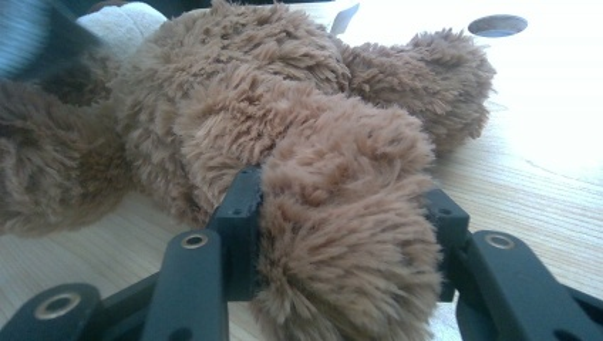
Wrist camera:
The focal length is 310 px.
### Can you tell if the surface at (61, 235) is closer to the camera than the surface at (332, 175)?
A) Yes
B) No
B)

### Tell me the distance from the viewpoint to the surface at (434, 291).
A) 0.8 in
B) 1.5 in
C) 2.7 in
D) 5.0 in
C)

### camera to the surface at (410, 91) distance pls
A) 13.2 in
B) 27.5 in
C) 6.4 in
C)

